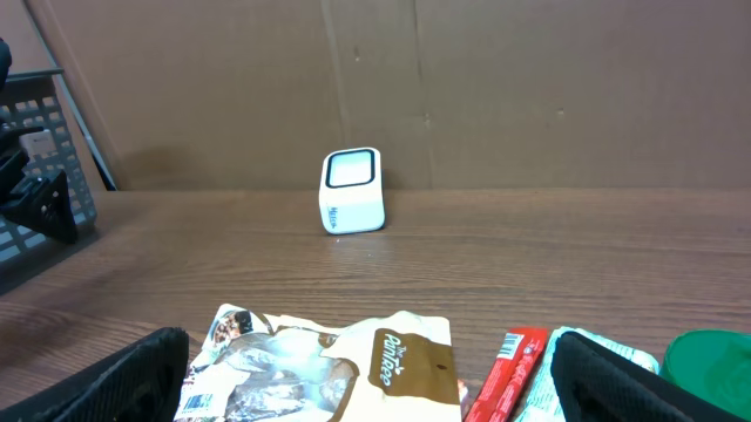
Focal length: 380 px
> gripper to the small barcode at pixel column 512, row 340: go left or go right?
Right.
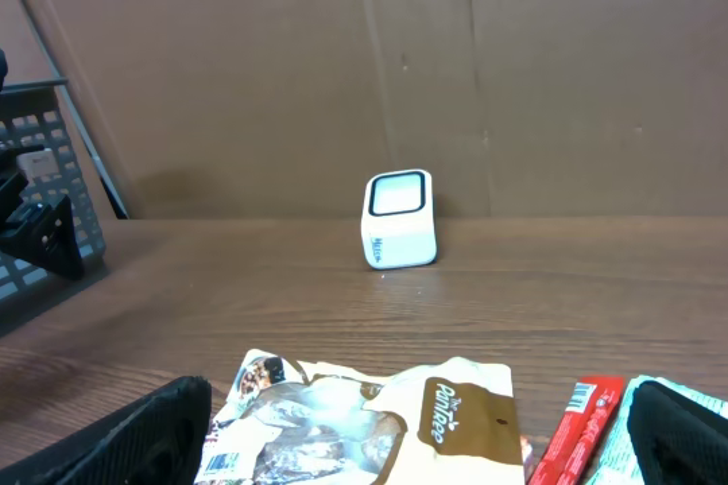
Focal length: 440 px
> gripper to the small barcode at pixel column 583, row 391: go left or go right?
Right.
